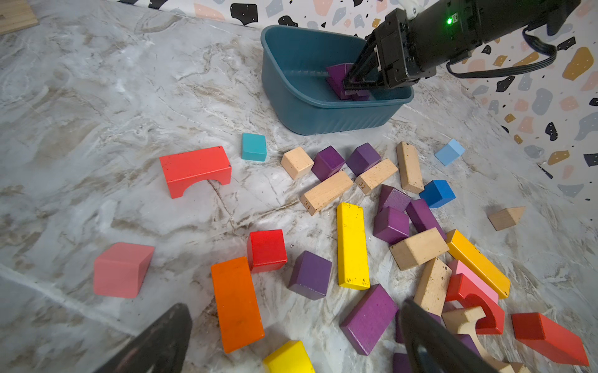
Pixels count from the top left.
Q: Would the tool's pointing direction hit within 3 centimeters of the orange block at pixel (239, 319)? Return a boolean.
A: False
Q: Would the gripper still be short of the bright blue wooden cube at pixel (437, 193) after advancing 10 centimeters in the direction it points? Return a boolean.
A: True
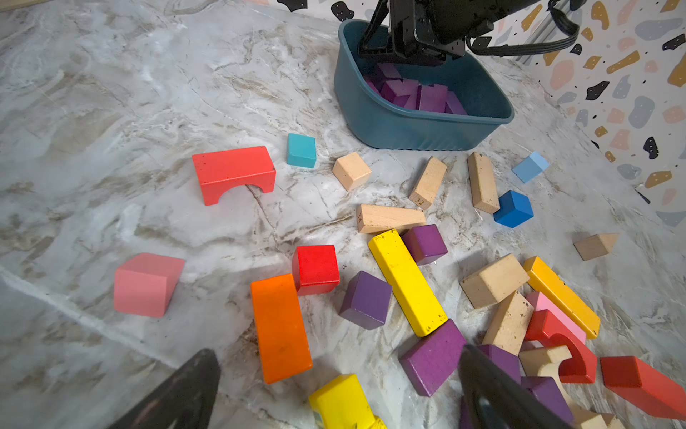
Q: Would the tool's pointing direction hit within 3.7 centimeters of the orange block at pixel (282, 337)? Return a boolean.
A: False
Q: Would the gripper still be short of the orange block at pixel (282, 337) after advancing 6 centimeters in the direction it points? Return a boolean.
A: False
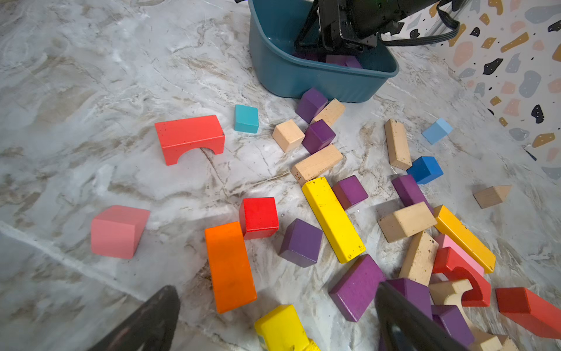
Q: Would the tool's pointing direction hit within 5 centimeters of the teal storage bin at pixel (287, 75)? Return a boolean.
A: False
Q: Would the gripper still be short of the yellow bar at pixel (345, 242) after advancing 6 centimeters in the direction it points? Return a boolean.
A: True
